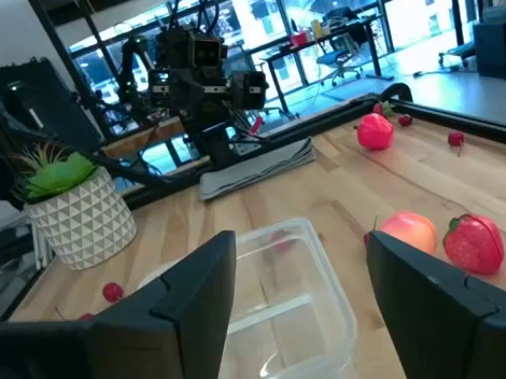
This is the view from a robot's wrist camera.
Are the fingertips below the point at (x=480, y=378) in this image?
No.
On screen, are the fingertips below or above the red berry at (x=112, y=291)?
Above.
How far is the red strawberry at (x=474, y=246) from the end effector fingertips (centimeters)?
About 22.7 cm.
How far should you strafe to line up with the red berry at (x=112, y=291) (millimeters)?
Left: 219 mm.
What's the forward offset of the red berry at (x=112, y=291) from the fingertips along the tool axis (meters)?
About 0.269 m.
